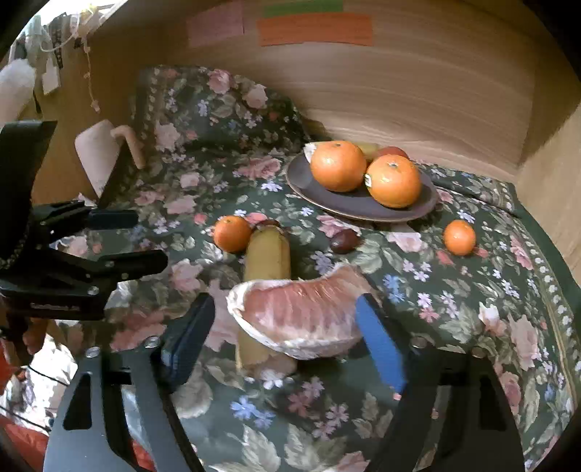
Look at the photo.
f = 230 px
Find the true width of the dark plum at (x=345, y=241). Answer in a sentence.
The dark plum at (x=345, y=241) is roughly 2.8 cm across.
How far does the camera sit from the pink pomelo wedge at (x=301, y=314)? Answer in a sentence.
The distance from the camera to the pink pomelo wedge at (x=301, y=314) is 10.1 cm.
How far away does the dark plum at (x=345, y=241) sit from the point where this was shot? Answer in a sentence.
From the look of it, the dark plum at (x=345, y=241) is 19.0 cm from the camera.
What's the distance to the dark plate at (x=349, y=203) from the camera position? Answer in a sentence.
Looking through the camera, the dark plate at (x=349, y=203) is about 23.9 cm away.
